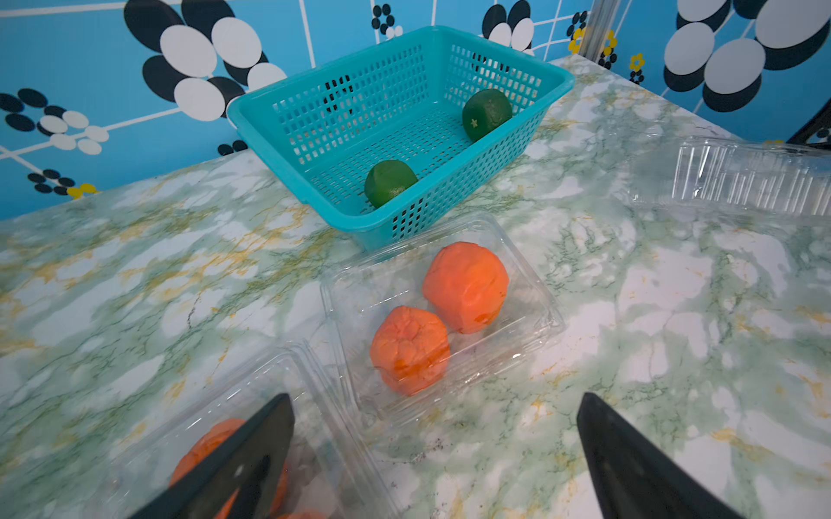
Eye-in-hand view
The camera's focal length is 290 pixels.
Sideways move to line up with the green fruit at pixel x=486, y=110, please. I need it in metres.
Right: 0.08 meters
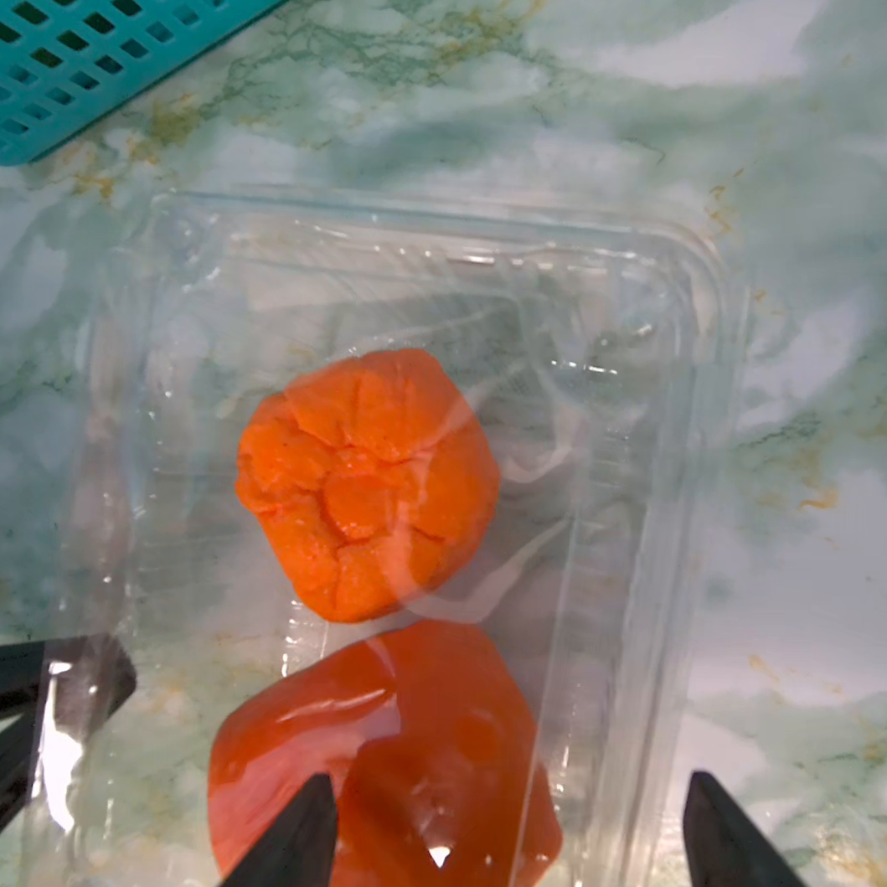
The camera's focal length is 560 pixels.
Sideways move to line up with the orange at pixel x=371, y=477, please. I need it in metres.
Left: 0.03 meters
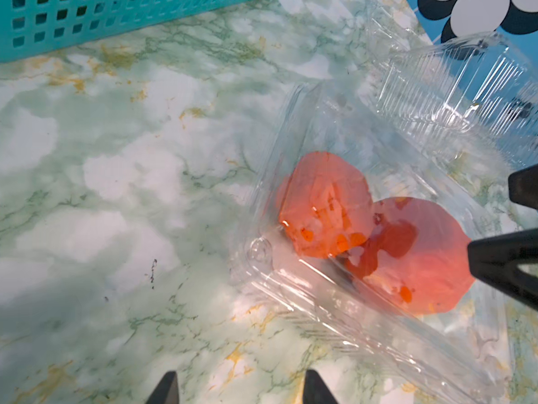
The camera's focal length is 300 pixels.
Sideways move to line up with the teal basket at pixel x=17, y=8, please. I need it in metres.
Left: 0.10 meters
